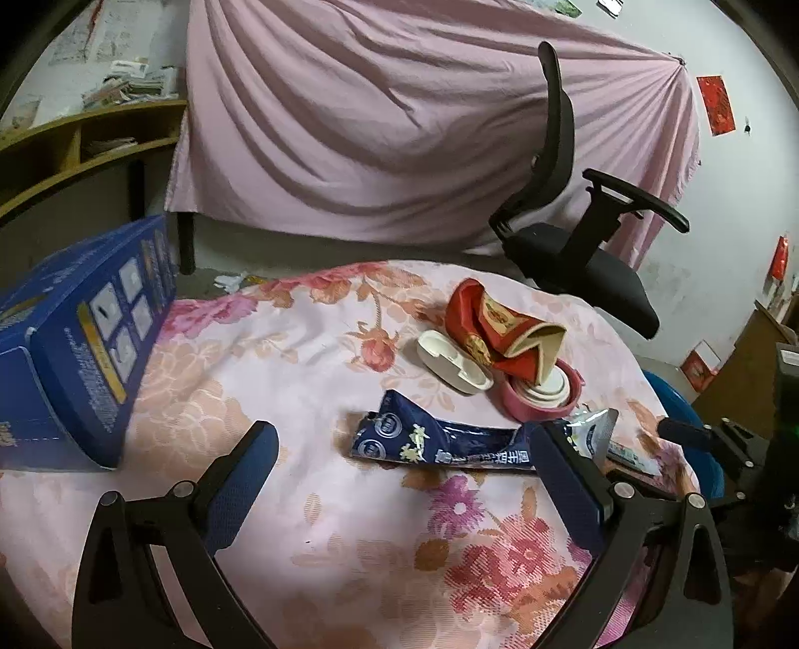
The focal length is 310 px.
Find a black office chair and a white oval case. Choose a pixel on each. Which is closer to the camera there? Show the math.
Black office chair: at (575, 250), depth ≈ 51.2 cm
White oval case: at (452, 362), depth ≈ 20.0 cm
Compare the depths: 20.0 < 51.2
Answer: white oval case
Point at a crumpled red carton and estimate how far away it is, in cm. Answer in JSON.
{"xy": [500, 330], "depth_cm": 21.9}
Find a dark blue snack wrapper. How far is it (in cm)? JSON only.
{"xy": [440, 445], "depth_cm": 13.0}
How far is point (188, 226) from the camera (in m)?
0.94
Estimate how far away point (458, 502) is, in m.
0.13
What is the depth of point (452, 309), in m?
0.22
